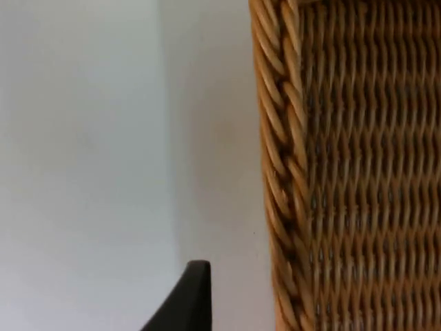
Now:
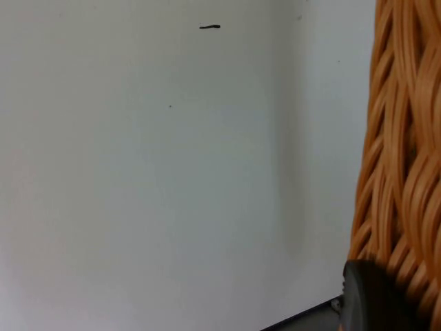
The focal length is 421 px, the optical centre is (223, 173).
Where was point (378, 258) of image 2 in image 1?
moved
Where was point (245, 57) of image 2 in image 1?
out of view
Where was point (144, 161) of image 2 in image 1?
out of view
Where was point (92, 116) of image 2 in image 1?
out of view
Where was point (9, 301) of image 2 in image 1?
out of view
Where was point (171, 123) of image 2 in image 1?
out of view
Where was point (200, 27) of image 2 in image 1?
out of view
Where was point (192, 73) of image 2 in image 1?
out of view
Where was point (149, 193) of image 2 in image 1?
out of view
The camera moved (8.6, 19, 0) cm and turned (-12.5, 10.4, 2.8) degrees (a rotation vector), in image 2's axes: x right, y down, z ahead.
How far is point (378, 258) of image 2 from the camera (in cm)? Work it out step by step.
Match in image 1: it moved, so can't triangulate
Depth: about 12.2 cm
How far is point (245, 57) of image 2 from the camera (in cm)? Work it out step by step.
Match in image 1: out of view, so can't triangulate
Depth: about 28.9 cm
